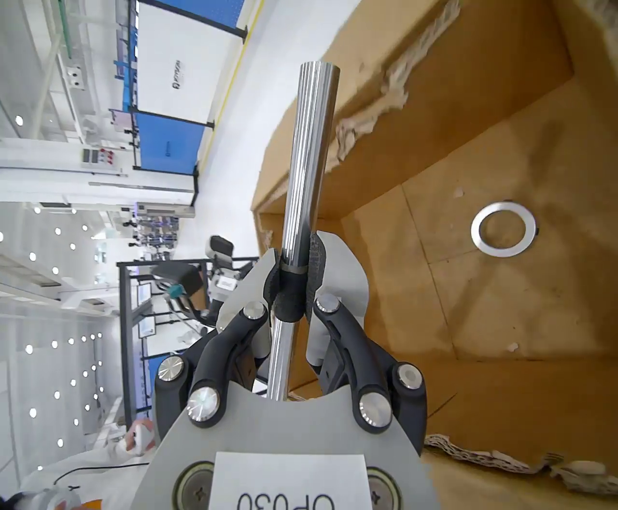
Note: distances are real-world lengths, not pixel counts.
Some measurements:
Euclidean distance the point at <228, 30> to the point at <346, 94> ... 3.150 m
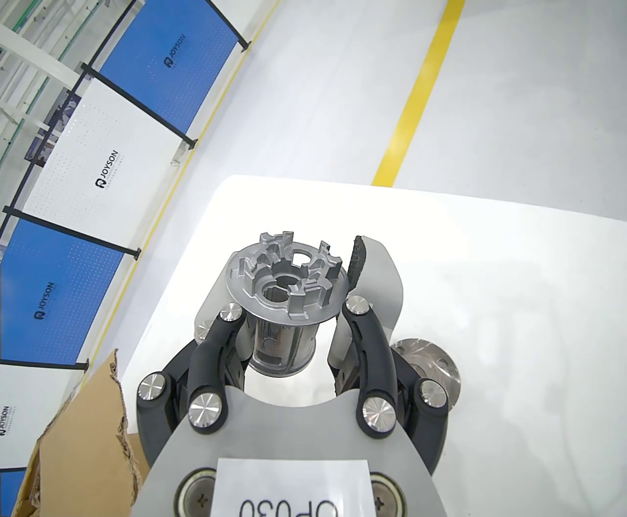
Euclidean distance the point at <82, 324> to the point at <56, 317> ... 0.234 m
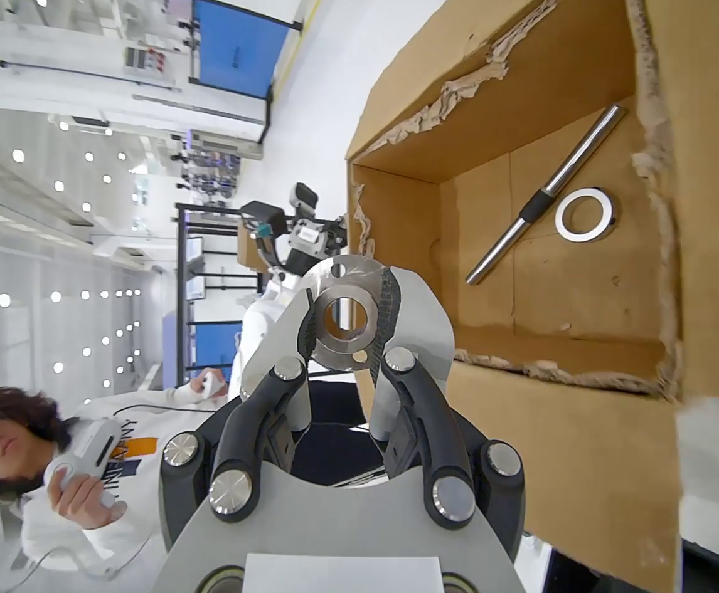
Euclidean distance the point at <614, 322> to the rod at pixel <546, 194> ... 0.141 m
